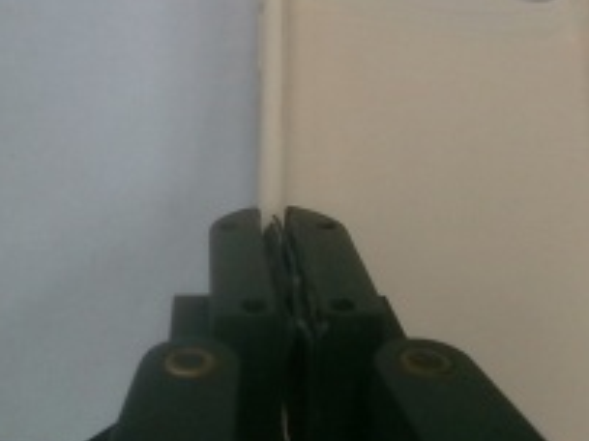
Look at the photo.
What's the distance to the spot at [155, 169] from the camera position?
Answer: 13.3 cm.
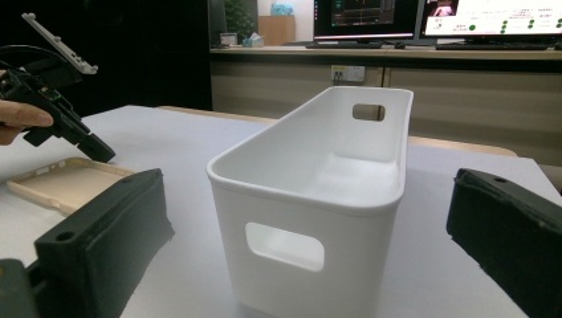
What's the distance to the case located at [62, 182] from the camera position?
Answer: 34.9 cm.
